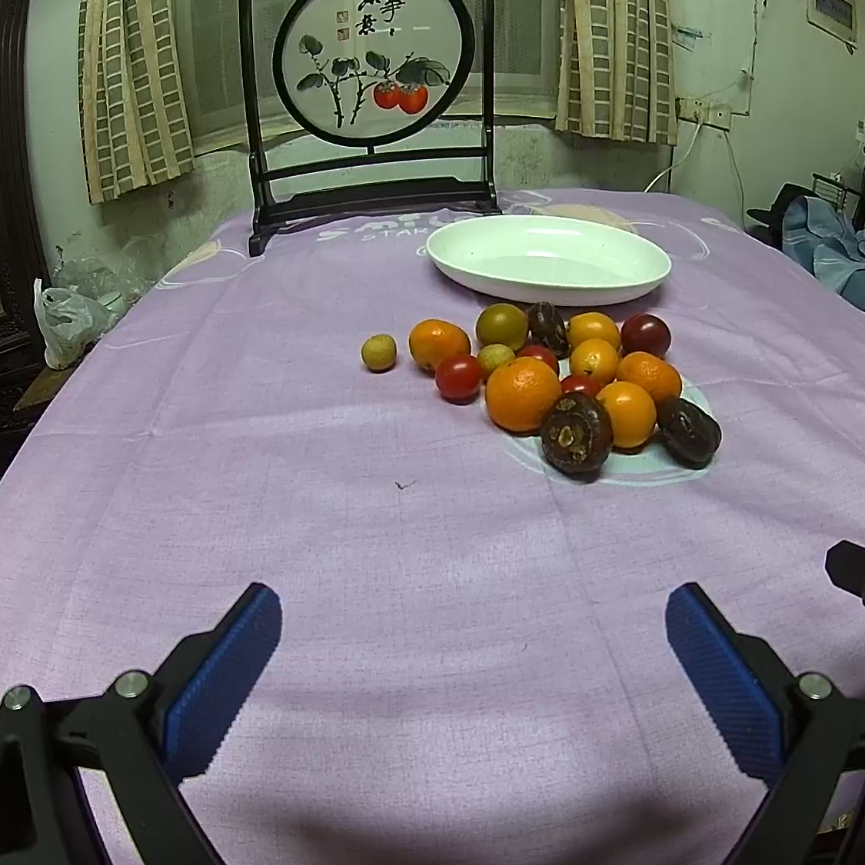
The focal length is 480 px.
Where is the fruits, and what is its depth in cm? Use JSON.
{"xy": [555, 384], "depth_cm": 27.1}
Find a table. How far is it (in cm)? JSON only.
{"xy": [333, 547], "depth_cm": 22.1}
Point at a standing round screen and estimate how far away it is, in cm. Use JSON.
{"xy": [371, 54], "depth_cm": 47.0}
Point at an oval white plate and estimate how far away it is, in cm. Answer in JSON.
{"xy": [548, 285], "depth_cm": 36.4}
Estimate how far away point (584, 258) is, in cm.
51.0
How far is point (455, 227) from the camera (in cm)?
51.2
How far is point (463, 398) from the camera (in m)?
0.307
